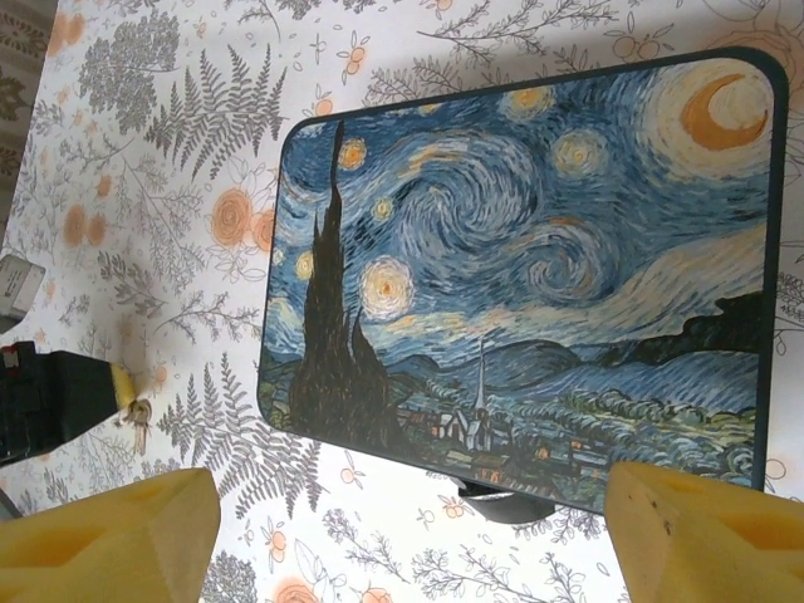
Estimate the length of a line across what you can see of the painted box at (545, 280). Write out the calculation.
Physical size ≈ 17.1 cm
Edge pixels: (269, 264), (775, 294)
Size in the image = √((775 − 269)² + (294 − 264)²) = 507 px
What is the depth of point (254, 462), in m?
0.30
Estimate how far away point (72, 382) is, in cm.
30.8
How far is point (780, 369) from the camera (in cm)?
17.5
